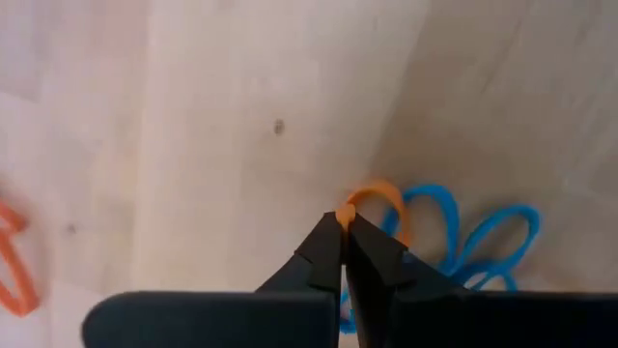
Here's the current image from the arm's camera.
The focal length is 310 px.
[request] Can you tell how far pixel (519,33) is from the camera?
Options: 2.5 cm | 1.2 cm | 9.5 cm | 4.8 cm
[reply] 9.5 cm
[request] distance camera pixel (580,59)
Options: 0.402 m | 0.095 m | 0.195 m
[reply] 0.095 m
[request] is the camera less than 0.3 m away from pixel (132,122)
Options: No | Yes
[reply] Yes
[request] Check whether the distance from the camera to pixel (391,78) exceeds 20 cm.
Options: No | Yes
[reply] No
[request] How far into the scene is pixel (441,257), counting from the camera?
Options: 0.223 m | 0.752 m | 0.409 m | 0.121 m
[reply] 0.121 m
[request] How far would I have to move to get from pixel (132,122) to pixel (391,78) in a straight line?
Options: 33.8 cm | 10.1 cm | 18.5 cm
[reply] 10.1 cm
